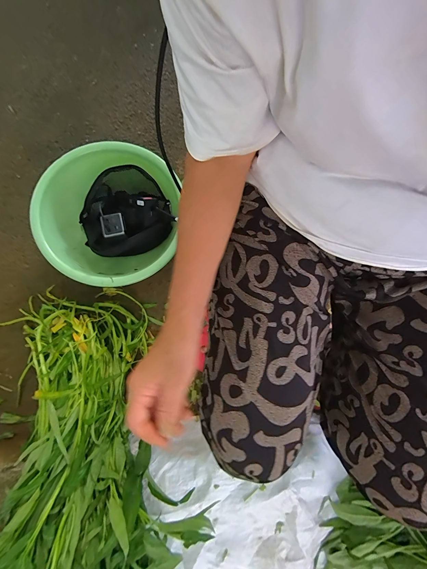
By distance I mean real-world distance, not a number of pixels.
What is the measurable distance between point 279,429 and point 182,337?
15.6 centimetres

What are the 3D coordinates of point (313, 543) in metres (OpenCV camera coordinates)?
(0.219, 0.569, 0.578)

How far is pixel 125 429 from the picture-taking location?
1.868ft

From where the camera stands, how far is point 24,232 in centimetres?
73.7

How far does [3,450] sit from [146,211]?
0.641 m

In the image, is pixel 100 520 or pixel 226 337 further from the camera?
pixel 100 520

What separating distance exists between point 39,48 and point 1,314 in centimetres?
88.6

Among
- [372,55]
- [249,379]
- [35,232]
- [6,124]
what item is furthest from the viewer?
[6,124]

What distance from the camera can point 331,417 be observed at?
1.236 feet

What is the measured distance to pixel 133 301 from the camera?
2.322 feet

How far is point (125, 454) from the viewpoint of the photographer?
516mm

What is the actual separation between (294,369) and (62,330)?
533 millimetres

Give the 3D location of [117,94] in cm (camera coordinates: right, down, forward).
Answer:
(-30.1, -59.9, 83.0)

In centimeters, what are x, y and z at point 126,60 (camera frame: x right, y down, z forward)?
(-28.8, -74.1, 87.0)

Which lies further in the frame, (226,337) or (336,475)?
(336,475)

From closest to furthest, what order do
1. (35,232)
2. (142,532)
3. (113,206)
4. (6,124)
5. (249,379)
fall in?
(249,379)
(142,532)
(35,232)
(113,206)
(6,124)

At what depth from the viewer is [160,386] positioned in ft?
0.867

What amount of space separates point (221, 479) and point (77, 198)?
0.730m

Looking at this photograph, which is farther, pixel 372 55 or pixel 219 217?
pixel 219 217

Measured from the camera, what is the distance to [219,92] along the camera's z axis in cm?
22.8

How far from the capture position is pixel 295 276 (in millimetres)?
317

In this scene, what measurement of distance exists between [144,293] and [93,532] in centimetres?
47.9

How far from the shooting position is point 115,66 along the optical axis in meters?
0.861
